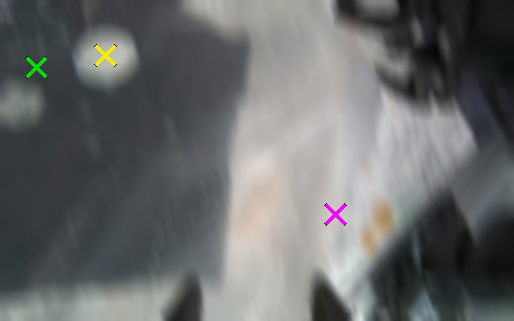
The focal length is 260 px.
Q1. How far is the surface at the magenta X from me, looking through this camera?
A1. 346 mm

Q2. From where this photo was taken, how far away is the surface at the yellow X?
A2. 245 mm

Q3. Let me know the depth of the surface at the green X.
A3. 224 mm

